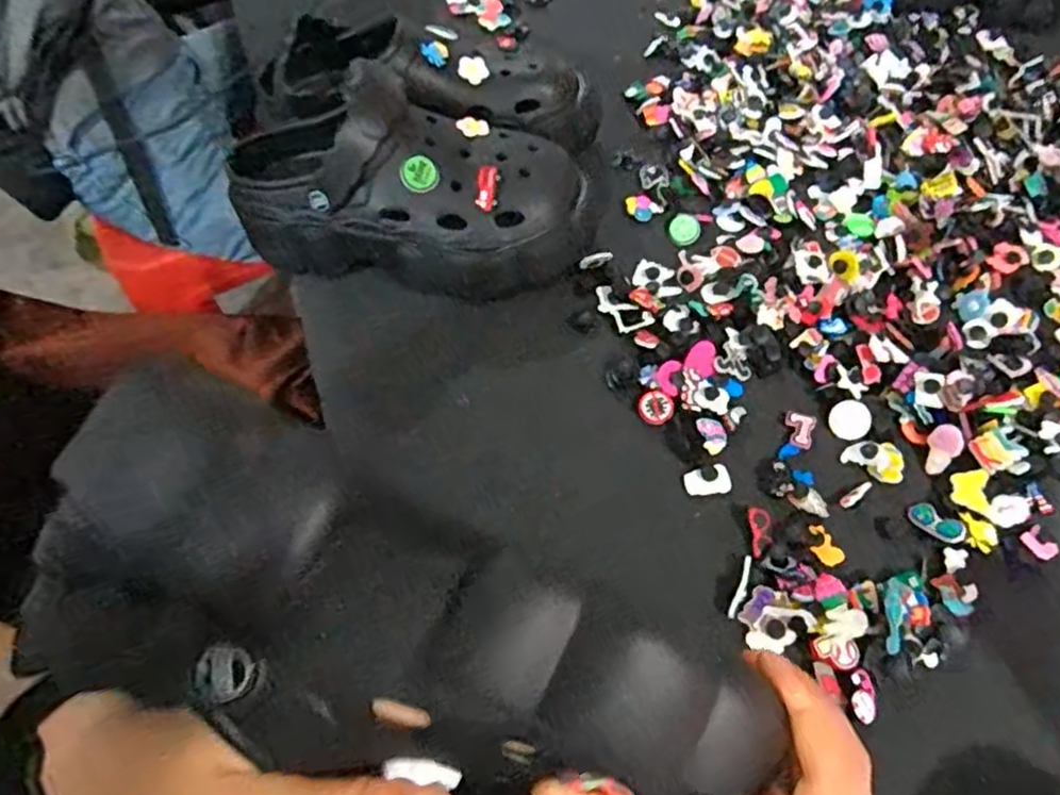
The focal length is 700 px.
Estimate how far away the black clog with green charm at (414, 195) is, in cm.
53.2
